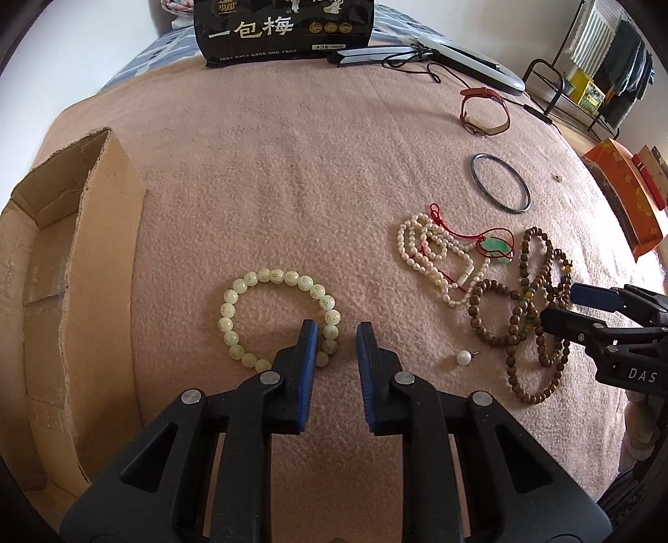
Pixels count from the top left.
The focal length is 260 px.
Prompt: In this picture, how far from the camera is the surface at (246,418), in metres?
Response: about 0.058 m

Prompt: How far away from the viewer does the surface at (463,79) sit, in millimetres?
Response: about 306 mm

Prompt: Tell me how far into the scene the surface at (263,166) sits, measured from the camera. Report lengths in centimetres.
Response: about 17.1 cm

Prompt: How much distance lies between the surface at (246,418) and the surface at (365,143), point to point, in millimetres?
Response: about 198 mm

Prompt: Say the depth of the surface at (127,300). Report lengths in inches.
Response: about 4.5 in

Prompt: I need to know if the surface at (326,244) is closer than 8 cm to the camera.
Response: no

